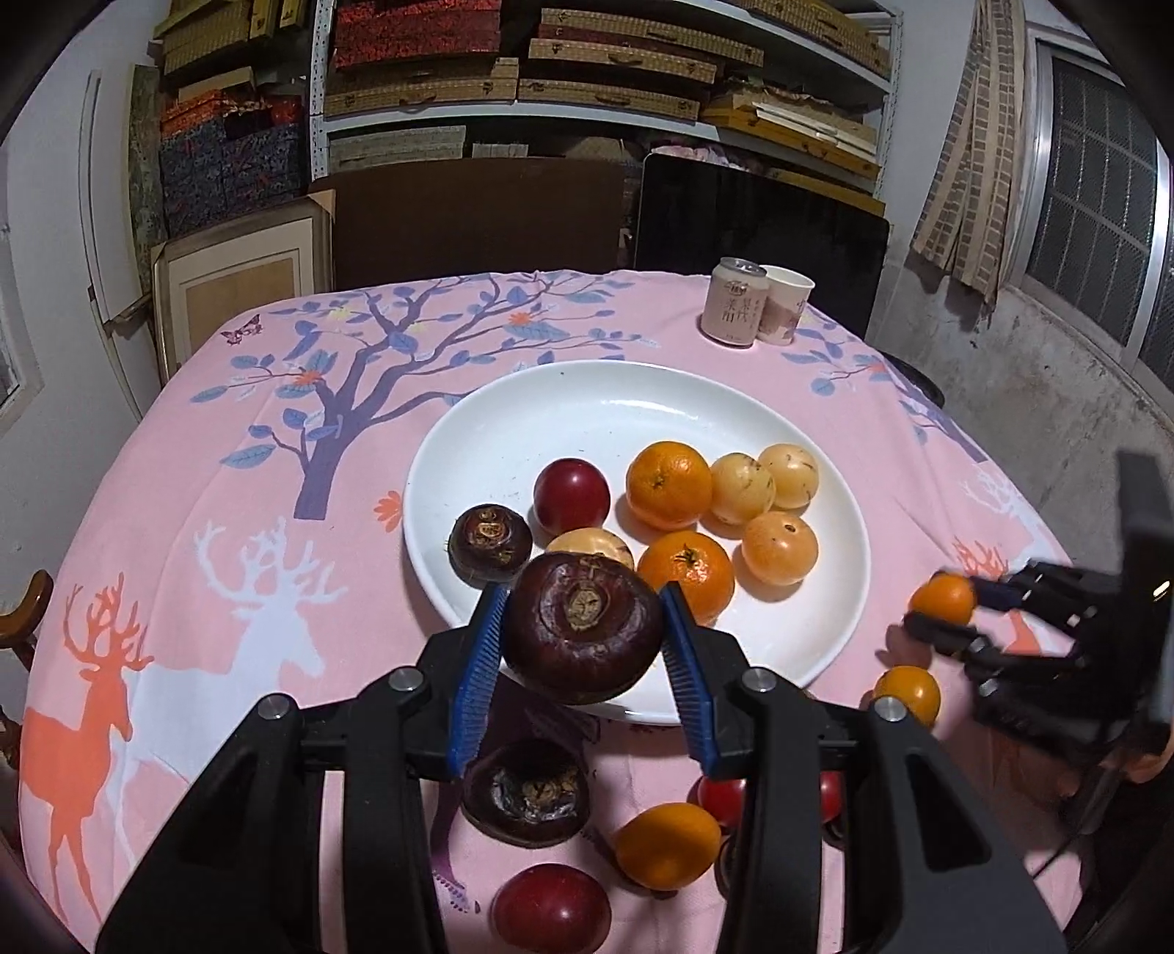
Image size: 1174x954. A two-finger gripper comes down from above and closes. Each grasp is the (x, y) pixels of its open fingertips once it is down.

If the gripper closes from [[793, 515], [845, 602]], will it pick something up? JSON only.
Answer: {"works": false, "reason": "slips"}

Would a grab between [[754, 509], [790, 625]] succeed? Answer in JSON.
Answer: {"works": true}

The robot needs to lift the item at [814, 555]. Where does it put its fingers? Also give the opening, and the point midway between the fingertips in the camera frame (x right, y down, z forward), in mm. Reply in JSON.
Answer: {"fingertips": [[725, 530], [818, 593]], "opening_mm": 64, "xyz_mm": [104, 42, 227]}

